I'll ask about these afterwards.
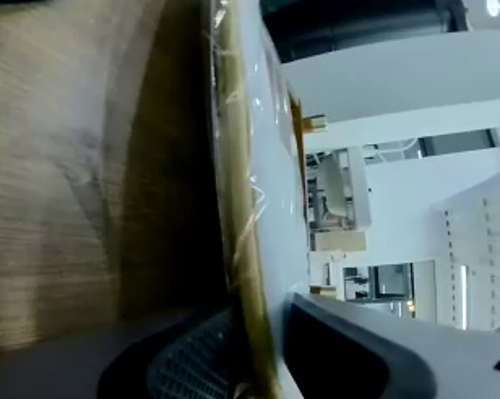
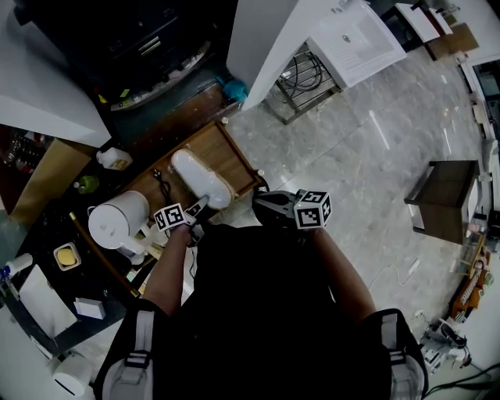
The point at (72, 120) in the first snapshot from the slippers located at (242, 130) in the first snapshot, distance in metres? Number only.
0.06
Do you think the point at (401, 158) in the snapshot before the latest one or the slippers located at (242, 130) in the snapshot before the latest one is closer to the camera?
slippers located at (242, 130) in the snapshot before the latest one
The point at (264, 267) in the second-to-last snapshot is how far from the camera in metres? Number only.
0.10
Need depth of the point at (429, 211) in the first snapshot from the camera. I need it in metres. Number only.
3.91
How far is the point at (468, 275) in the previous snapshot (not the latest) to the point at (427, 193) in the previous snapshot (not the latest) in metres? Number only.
1.62
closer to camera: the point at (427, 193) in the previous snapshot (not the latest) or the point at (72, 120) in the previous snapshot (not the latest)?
point at (72, 120) in the previous snapshot (not the latest)
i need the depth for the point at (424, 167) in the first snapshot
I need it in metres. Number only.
4.00
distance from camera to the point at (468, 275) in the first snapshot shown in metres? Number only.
3.04
